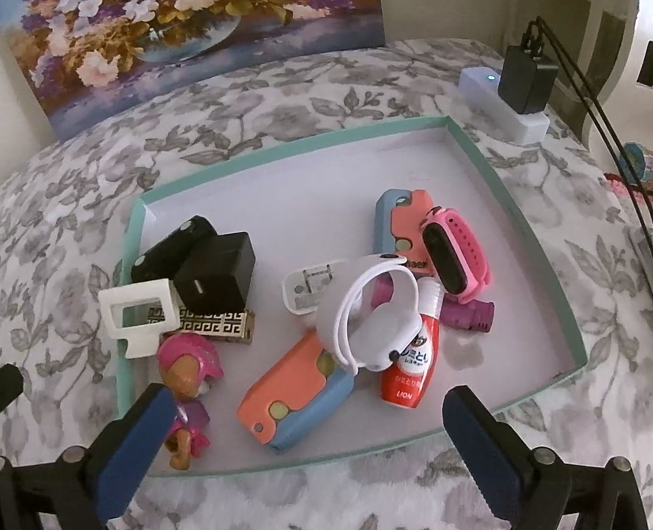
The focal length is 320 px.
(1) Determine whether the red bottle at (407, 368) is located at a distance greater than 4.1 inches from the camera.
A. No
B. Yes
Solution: B
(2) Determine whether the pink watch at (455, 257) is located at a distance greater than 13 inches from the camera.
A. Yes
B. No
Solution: B
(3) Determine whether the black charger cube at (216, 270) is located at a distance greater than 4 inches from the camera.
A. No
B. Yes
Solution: B
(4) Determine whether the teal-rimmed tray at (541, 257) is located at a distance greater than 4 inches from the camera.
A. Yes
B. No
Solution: A
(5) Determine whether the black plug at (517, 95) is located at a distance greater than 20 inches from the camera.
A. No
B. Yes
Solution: A
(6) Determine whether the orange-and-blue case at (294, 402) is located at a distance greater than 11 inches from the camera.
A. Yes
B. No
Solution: B
